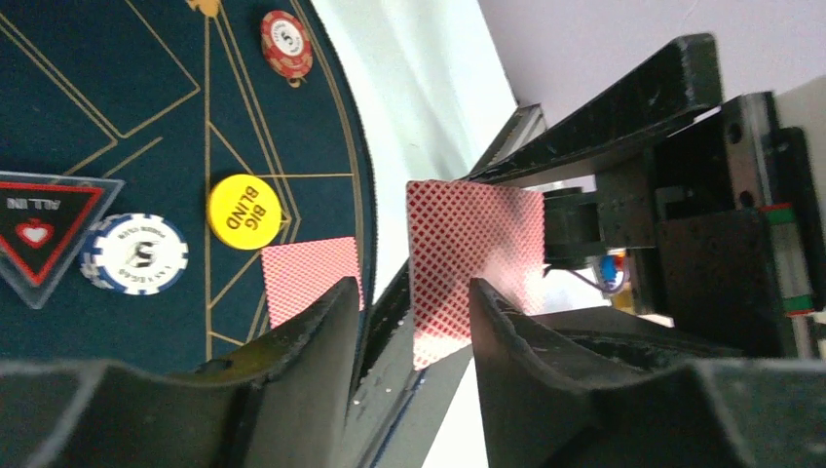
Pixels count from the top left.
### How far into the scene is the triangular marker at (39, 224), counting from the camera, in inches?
~7.6 in

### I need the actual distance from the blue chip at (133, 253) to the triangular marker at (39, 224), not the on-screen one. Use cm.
~4.1 cm

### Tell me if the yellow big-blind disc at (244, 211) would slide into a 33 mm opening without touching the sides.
No

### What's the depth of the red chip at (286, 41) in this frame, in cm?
~31.1 cm

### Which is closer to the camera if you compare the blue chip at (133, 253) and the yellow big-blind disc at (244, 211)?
The blue chip

